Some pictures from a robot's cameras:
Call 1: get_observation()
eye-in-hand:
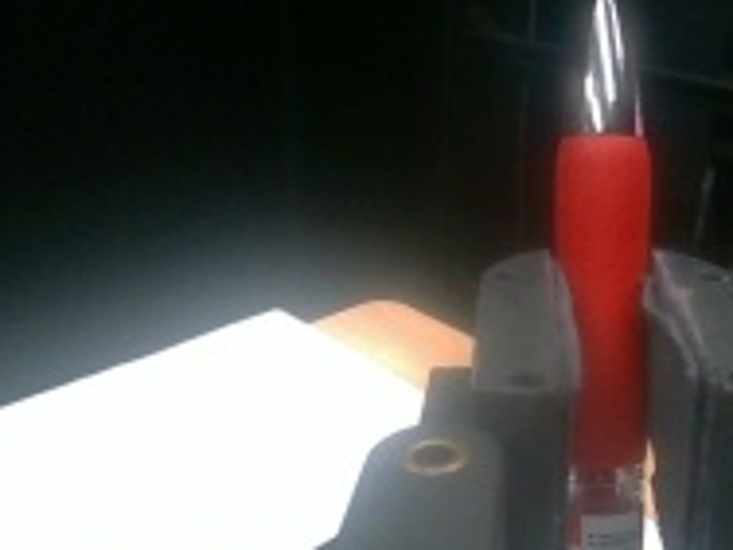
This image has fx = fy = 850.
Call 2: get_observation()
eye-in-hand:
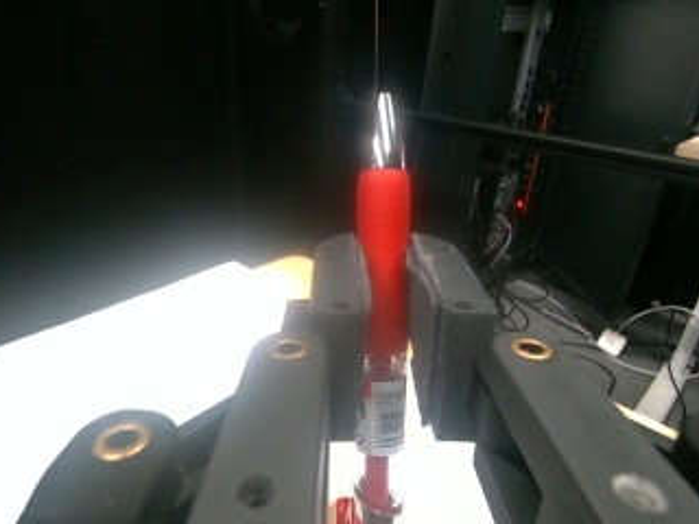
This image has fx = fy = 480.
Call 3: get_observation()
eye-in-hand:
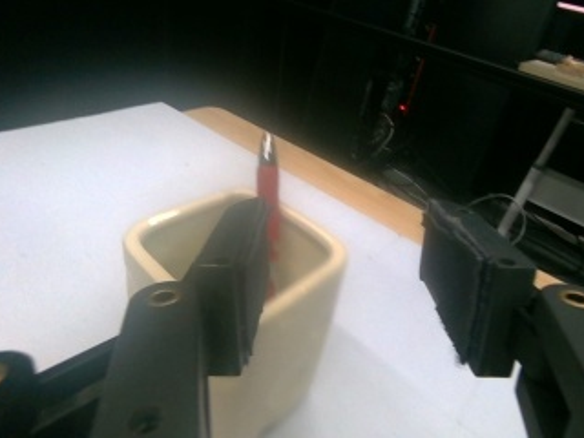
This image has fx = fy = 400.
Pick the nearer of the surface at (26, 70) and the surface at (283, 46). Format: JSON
{"estimate": "surface at (26, 70)"}
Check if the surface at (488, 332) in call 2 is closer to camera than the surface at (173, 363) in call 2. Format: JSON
{"estimate": true}
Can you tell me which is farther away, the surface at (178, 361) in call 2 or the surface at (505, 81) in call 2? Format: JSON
{"estimate": "surface at (505, 81) in call 2"}
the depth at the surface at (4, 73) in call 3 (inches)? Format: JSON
{"estimate_in": 38.8}
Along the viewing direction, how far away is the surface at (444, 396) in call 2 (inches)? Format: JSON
{"estimate_in": 3.2}
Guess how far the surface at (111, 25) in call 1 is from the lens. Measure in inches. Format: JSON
{"estimate_in": 46.3}
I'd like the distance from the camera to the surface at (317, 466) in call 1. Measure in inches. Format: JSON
{"estimate_in": 18.0}
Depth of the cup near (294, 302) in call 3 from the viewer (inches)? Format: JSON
{"estimate_in": 6.2}
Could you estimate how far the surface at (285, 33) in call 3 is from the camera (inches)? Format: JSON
{"estimate_in": 52.9}
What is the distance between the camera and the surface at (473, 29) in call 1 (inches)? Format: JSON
{"estimate_in": 54.9}
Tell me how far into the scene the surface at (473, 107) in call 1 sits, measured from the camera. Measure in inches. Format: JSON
{"estimate_in": 56.5}
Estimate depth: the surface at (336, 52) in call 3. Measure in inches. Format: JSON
{"estimate_in": 53.7}
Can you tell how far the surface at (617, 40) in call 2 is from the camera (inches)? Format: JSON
{"estimate_in": 55.7}
